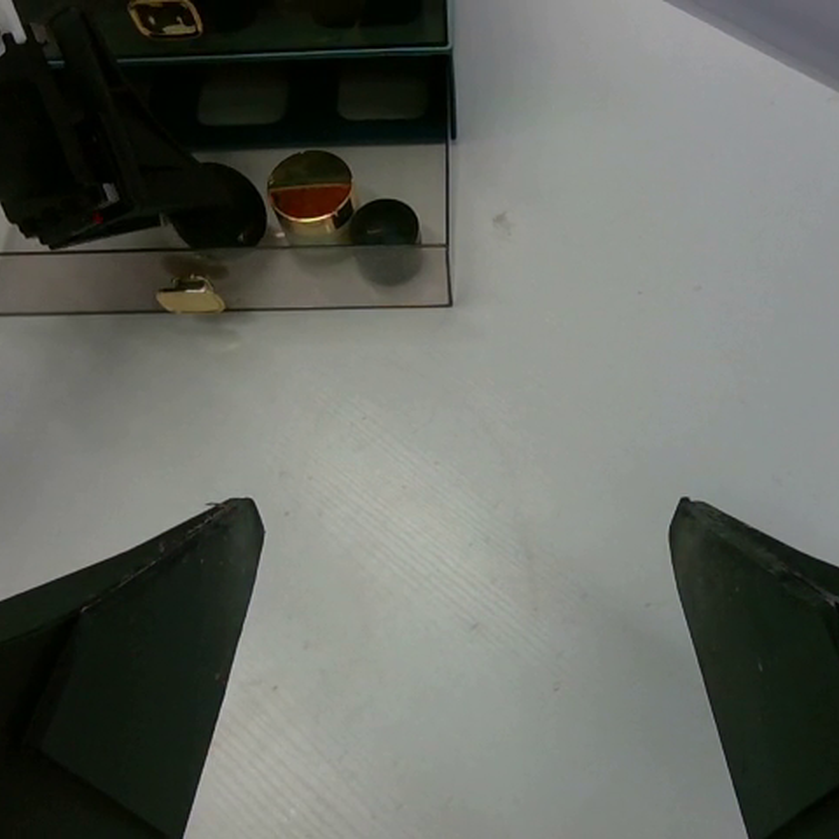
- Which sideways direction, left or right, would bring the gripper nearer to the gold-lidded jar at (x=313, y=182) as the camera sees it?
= left
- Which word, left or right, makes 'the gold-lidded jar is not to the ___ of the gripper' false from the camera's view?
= left
